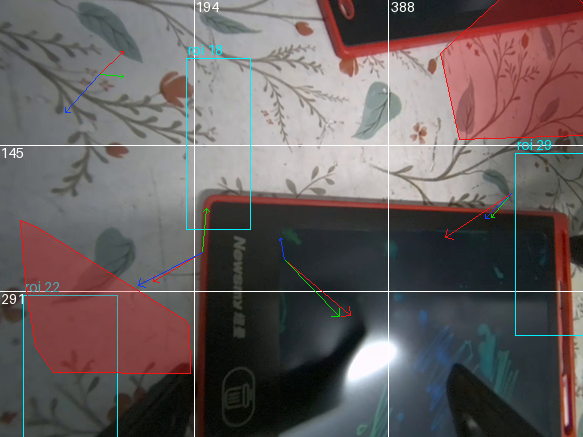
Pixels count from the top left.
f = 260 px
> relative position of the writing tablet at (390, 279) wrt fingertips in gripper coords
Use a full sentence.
Using the gripper's own axes, the move from the fingertips to the writing tablet at (390, 279) is 3.3 cm right, 1.3 cm up and 3.7 cm forward.
